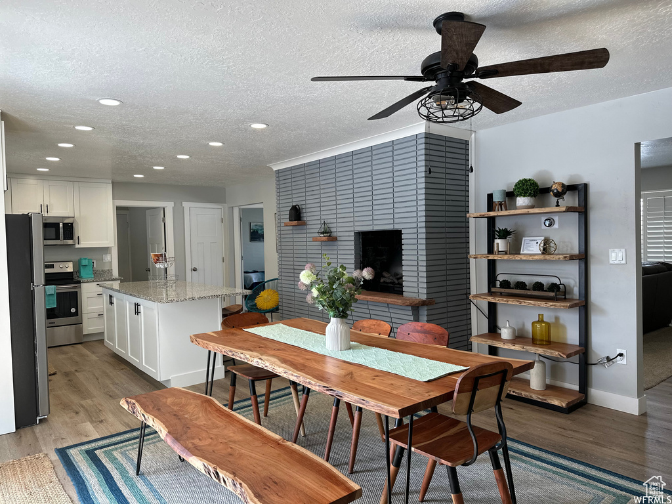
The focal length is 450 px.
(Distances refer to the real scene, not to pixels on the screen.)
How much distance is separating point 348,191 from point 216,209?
3.99 meters

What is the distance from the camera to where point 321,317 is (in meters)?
5.07

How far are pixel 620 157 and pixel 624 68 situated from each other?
830 mm

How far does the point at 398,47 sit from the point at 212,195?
623 centimetres

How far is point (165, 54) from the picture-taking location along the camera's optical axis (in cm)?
230

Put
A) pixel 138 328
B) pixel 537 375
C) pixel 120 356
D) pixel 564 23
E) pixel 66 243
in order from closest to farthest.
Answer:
pixel 564 23 → pixel 537 375 → pixel 138 328 → pixel 120 356 → pixel 66 243

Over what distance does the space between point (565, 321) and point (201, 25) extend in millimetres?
3328

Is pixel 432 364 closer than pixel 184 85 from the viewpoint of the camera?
Yes

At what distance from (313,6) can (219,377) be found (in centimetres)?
346

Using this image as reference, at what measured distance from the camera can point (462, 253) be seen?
4219 millimetres

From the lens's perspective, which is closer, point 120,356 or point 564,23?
point 564,23

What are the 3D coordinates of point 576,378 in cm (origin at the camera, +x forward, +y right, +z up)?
(357, 191, -101)

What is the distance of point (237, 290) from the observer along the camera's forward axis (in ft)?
14.3

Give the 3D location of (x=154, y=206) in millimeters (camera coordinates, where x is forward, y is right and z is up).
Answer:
(7406, -2990, 752)

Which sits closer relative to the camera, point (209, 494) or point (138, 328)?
point (209, 494)

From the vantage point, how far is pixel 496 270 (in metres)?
4.04

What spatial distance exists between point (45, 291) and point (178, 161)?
237 cm

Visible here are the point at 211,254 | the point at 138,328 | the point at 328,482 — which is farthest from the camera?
the point at 211,254

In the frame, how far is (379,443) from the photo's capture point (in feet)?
9.35

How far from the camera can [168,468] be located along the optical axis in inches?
103

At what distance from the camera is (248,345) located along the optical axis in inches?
103

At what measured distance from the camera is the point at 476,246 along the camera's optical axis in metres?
4.21

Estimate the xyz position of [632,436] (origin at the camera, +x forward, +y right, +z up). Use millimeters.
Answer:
(2895, 1908, -1190)
